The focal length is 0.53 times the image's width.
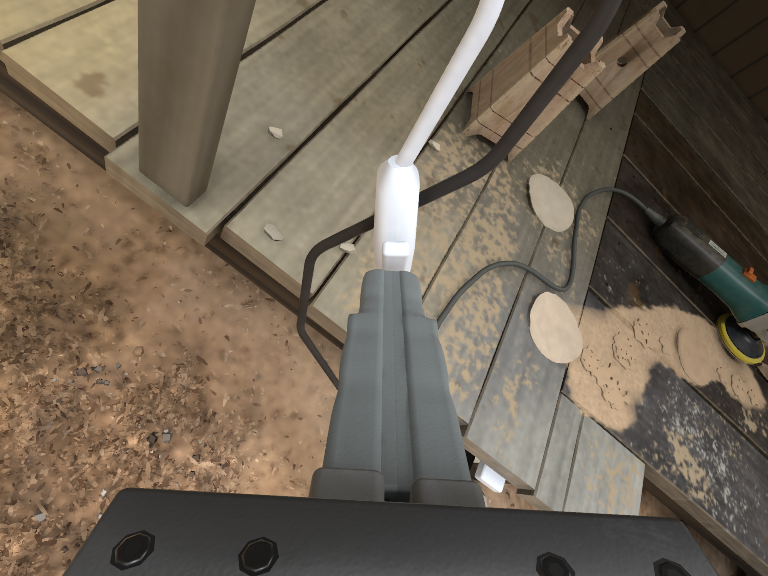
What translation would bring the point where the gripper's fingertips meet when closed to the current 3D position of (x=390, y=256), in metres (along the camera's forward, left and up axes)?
(-0.001, 0.000, 0.013)

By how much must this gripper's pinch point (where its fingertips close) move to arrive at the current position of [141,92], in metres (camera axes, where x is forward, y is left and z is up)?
(0.114, 0.166, 0.132)

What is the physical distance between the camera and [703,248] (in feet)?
2.37

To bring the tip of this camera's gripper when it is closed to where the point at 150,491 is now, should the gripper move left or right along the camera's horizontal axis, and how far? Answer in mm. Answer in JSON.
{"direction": "left", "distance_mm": 35}

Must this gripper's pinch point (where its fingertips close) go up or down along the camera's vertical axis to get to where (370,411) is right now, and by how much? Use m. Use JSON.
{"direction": "down", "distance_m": 0.026}

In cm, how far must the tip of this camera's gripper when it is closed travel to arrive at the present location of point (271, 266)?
26.6

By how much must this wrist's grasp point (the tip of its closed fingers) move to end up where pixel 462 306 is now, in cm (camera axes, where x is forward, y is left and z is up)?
(33.2, -9.1, -2.1)

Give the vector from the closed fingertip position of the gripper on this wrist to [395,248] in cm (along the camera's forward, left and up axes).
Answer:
(-0.2, -0.2, 1.6)

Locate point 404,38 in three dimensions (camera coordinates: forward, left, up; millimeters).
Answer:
(606, -30, 360)

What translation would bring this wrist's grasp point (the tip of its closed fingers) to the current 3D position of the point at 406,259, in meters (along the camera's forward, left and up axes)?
(0.001, -0.007, 0.012)

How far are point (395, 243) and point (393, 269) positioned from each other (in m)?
0.01

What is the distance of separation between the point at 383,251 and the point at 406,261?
0.037ft

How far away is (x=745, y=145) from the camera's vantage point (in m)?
1.22

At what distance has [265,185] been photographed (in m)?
0.42

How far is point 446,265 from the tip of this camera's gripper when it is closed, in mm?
349

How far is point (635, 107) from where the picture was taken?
93.0cm

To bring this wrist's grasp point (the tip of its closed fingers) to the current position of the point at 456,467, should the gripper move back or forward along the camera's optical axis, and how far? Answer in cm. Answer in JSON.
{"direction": "back", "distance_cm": 9.0}

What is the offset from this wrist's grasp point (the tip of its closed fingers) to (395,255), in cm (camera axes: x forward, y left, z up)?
(-0.2, -0.2, 1.3)

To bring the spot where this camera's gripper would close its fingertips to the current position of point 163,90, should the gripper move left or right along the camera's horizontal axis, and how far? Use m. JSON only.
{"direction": "left", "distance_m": 0.144}
